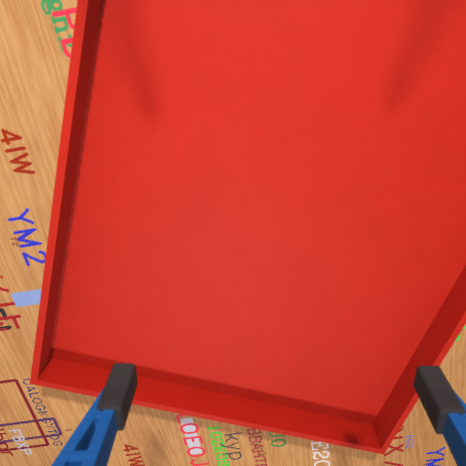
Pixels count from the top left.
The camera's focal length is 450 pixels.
Q: Tell me the sideways distance I'd have to cover to line up with the tray at (x=288, y=196). Report lengths in centimetres.
A: Right by 1.2 cm.
Q: How far away from the viewer does the tray at (x=288, y=196) sit? Report lengths in centimetres.
A: 22.2 cm.
Q: I want to know the distance between the gripper fingertips and pixel (x=397, y=354). Report lengths in centimetres.
A: 15.2 cm.
Q: Camera-to-pixel (x=110, y=274) range? Report lengths in centimetres.
A: 24.0 cm.
Q: Pixel (x=5, y=386) is the target. How far do I shift sideways and vertically to align? Report lengths in centimetres.
A: Left by 15.7 cm, then down by 10.1 cm.
Q: Which way is pixel (x=110, y=274), left or right of the gripper jaws?
A: Left.
